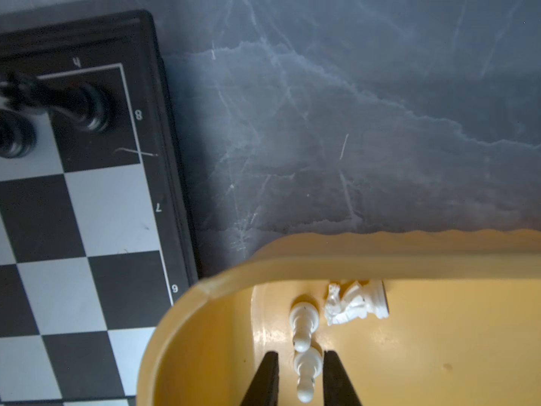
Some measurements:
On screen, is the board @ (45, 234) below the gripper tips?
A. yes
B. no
B
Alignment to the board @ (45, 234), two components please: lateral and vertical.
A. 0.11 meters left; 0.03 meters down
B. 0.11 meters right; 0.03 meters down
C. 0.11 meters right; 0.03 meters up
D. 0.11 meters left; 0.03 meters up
D
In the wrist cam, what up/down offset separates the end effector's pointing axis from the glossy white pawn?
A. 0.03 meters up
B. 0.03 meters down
B
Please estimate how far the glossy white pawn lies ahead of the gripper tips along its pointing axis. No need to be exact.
0.02 meters.
